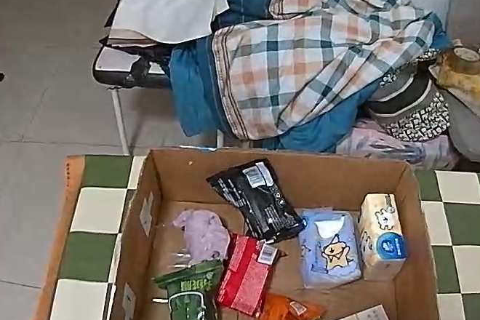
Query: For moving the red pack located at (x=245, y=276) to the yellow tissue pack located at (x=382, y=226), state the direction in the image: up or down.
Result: Up
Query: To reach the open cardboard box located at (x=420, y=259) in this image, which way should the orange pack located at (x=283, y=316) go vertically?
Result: Up
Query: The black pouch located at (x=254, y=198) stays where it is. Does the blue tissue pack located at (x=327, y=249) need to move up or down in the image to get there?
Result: Up
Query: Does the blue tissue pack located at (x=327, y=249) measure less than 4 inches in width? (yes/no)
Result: Yes
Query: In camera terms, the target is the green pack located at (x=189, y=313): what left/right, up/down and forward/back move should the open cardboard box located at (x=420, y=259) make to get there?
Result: Left by 10.0 inches, down by 2.1 inches and back by 0.2 inches
